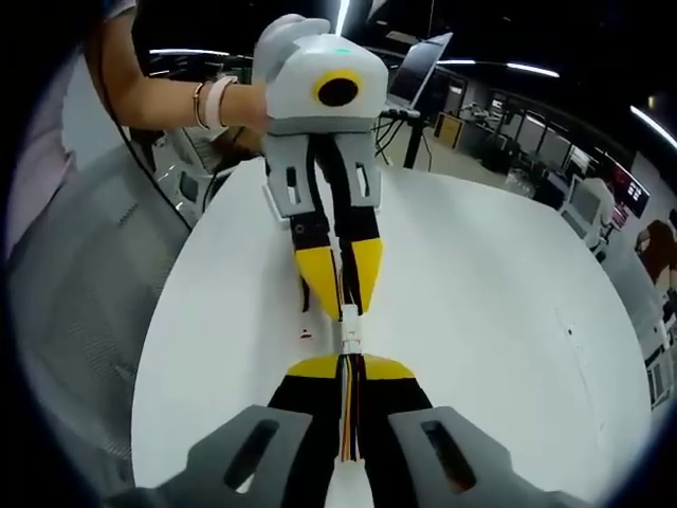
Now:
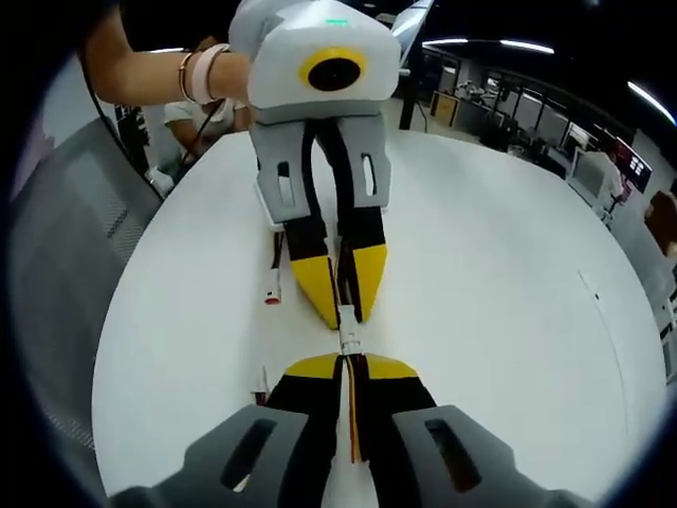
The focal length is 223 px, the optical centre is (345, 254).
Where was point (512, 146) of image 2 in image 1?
[513, 169]
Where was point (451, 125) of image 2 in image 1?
[454, 147]
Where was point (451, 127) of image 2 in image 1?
[454, 149]
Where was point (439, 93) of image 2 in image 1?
[444, 114]
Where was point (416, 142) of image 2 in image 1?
[419, 182]
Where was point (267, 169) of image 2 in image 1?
moved
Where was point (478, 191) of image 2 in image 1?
[470, 236]
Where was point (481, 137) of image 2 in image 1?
[483, 159]
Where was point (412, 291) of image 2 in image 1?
[405, 329]
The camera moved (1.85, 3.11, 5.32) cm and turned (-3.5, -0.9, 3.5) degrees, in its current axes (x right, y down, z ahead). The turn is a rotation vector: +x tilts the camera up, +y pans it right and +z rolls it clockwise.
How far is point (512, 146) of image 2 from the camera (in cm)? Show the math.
Same point in image 1: (513, 169)
Lens distortion: too large to triangulate
Depth ≈ 305.3 cm
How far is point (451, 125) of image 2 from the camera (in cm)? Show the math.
Same point in image 1: (454, 147)
Lens distortion: too large to triangulate
Depth ≈ 352.1 cm
